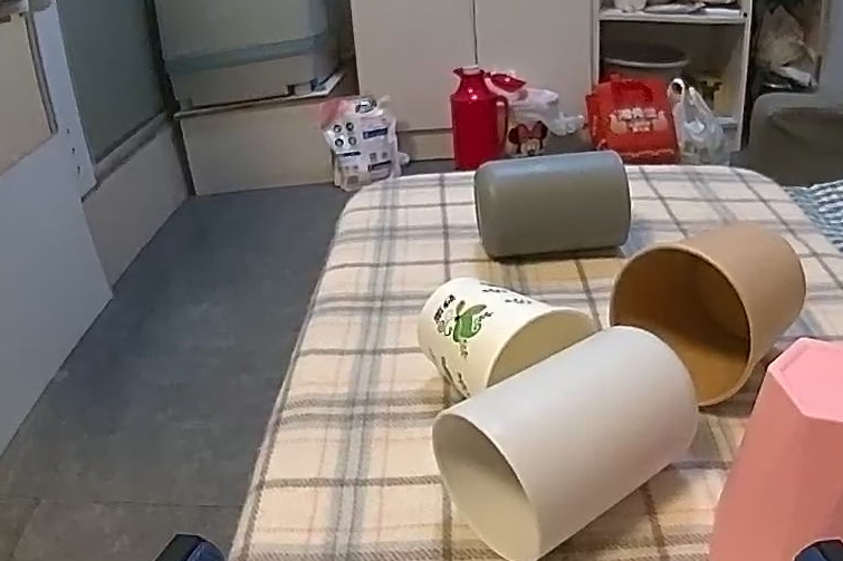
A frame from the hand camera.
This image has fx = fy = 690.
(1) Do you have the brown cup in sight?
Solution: yes
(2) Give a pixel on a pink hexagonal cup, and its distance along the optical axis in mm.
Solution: (806,484), 227 mm
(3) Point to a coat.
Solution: I can't see the coat here.
